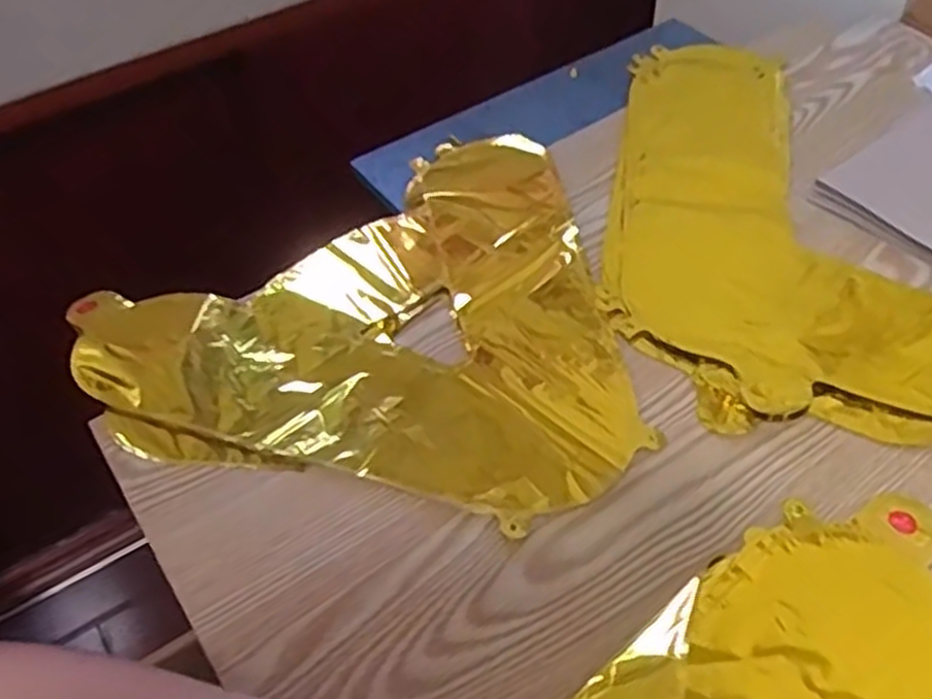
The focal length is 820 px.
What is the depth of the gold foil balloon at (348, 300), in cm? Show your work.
Edges: (109, 431), (577, 233)
Actual span ~ 35.6 cm
Span in pixels = sqrt((577 - 109)**2 + (431 - 233)**2) = 508 px
Distance from the camera = focal length * actual span / span in pixels = 820 * 35.6 / 508 = 57.5 cm
